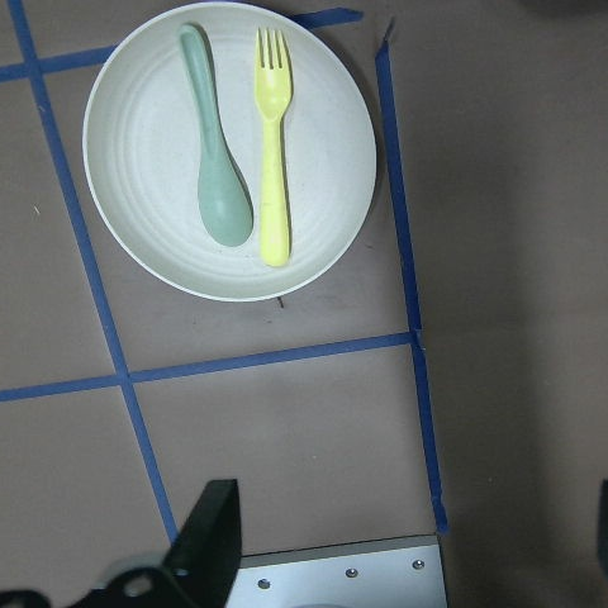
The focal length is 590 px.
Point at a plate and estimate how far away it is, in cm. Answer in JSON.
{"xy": [142, 129], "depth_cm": 41.6}
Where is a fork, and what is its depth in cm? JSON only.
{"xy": [274, 79], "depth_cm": 39.7}
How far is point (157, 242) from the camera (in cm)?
44.0
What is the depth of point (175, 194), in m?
0.431
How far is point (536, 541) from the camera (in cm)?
52.8
